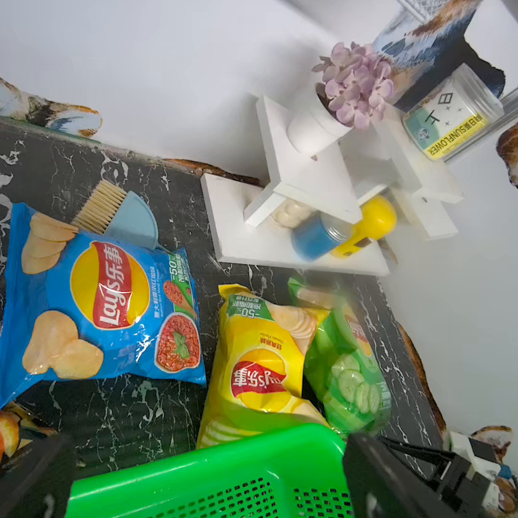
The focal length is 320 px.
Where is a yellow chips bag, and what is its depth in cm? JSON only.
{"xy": [255, 403], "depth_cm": 33.8}
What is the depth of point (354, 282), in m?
0.655
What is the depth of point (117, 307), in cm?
29.2
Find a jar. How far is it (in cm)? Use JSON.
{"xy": [462, 107], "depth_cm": 40.7}
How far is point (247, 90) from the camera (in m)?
0.457
